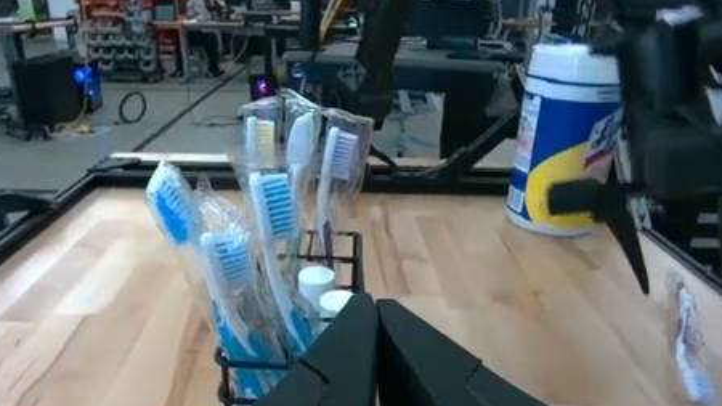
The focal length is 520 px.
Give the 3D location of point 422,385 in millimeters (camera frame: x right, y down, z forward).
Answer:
(8, 24, 68)

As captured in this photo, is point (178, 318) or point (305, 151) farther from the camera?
point (178, 318)

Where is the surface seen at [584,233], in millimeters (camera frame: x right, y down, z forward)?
(307, 43, 735)

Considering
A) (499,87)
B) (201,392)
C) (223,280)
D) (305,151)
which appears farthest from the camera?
(499,87)

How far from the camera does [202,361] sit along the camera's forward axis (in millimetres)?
439

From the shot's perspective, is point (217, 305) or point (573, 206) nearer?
point (217, 305)

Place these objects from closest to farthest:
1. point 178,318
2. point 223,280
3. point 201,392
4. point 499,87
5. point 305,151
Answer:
point 223,280, point 305,151, point 201,392, point 178,318, point 499,87

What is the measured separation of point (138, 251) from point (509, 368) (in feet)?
1.445

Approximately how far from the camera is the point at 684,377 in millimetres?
457

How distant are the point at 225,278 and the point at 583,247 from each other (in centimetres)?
59.1

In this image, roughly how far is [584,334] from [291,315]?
363 millimetres

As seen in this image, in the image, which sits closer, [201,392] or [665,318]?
[201,392]

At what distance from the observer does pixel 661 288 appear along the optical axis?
1.988 ft

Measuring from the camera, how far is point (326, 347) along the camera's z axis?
0.079m

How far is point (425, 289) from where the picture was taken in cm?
57.8

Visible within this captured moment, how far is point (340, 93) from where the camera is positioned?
0.700 m

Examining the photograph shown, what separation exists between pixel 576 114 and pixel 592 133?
0.032 metres

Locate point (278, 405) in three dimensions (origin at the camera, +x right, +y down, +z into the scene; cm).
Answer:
(-1.0, 2.4, 6.1)

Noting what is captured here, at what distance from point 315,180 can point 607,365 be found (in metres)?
0.329

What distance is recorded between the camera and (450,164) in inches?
33.57

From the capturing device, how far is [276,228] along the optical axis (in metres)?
0.248

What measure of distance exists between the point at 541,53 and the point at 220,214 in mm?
567

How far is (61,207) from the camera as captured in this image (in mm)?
703
